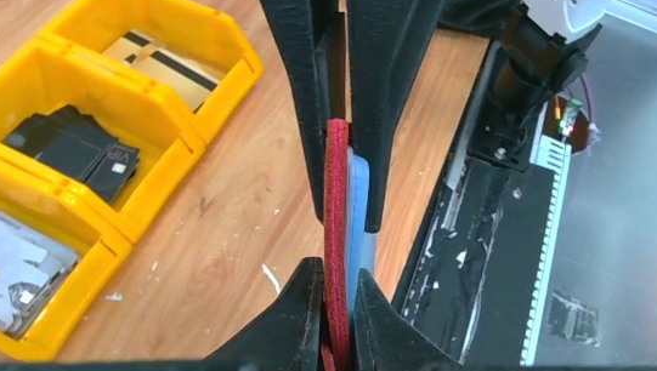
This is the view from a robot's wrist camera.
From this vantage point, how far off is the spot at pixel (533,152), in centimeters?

60.8

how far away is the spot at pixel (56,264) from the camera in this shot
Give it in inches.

17.2

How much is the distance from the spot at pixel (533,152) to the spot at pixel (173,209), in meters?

0.407

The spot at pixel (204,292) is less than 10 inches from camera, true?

No

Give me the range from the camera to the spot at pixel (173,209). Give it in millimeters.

508

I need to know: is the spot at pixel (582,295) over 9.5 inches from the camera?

Yes

